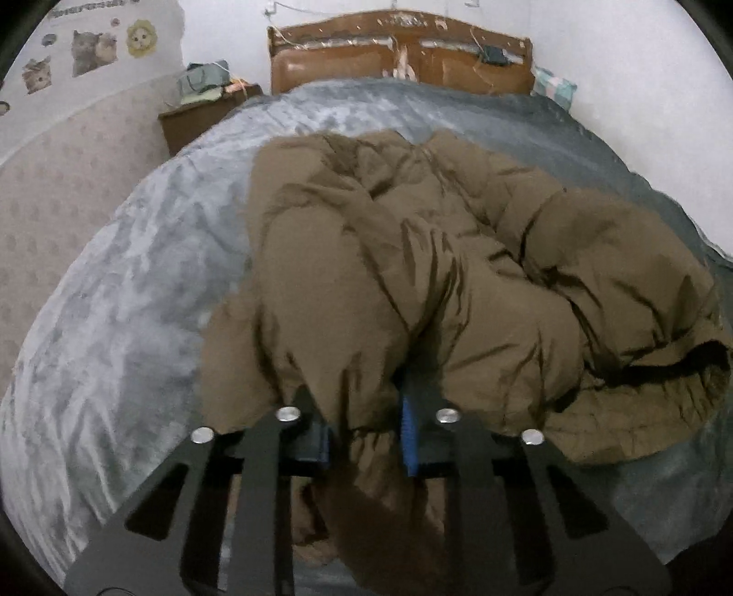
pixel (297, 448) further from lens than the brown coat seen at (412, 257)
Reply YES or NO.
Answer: NO
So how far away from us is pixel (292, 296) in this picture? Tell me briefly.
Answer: I'd estimate 10 centimetres.
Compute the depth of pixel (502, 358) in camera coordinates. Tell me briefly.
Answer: About 12 centimetres.
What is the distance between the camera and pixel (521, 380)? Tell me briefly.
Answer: I'd estimate 12 centimetres.
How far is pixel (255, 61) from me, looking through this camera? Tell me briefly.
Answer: About 141 centimetres.
